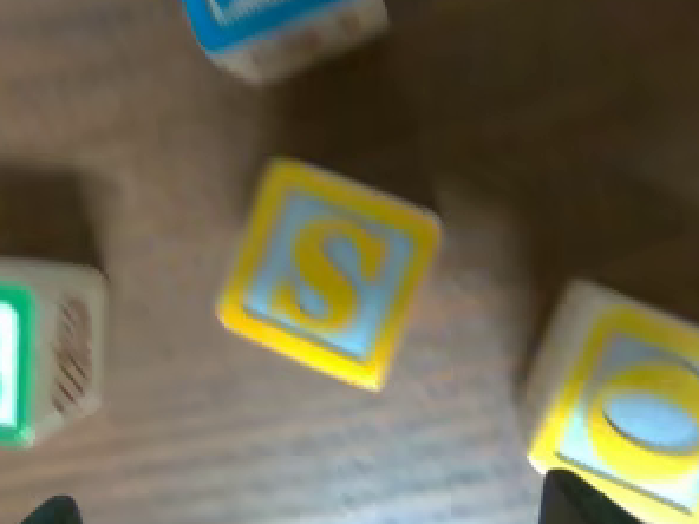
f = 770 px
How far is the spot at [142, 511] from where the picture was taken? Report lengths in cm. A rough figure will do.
17

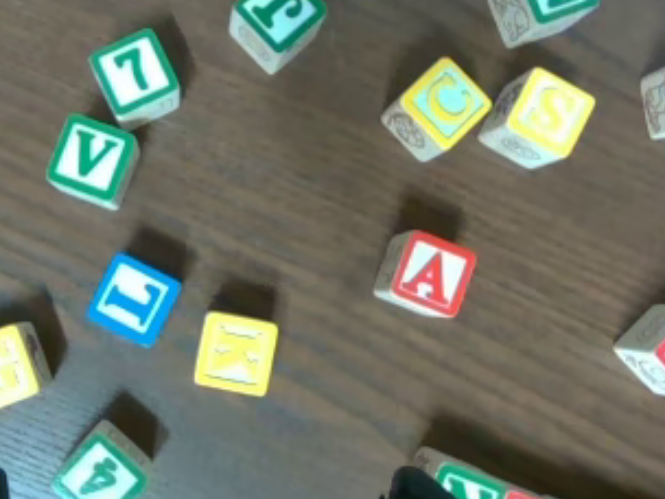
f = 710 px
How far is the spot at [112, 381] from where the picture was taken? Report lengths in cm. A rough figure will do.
31

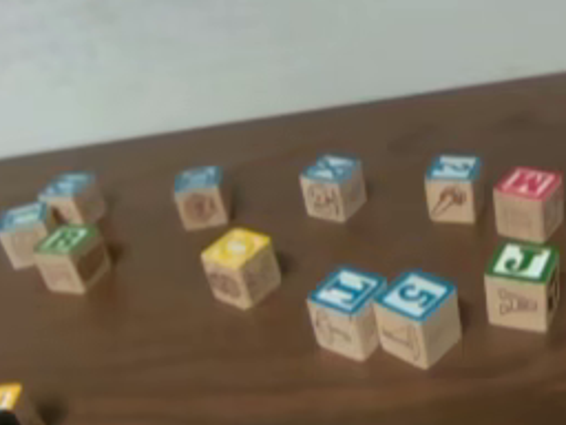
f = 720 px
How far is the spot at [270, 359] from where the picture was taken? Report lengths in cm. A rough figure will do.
37

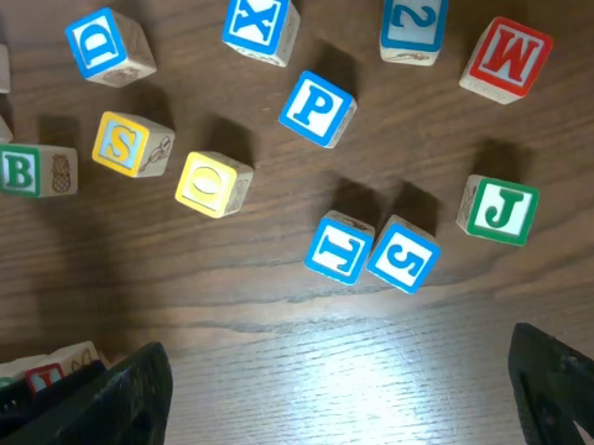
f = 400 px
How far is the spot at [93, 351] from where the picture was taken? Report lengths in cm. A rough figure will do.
30

